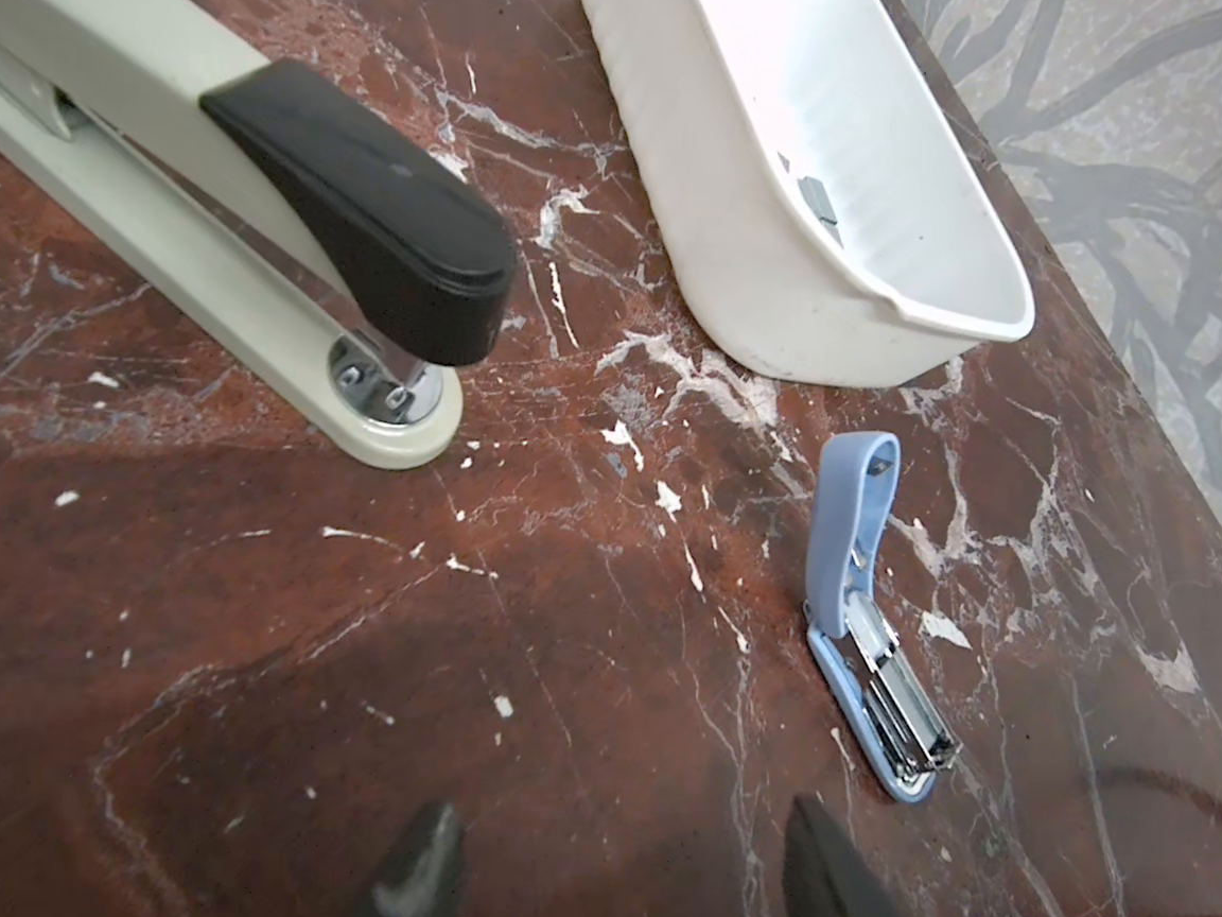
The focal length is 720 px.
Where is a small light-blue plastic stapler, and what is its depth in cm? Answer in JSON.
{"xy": [890, 713], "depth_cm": 22.1}
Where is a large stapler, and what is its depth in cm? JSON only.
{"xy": [281, 213], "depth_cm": 14.2}
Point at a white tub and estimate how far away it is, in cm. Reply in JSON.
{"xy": [854, 301], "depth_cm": 23.1}
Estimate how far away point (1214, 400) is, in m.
0.587
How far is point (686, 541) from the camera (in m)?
0.224
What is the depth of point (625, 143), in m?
0.305
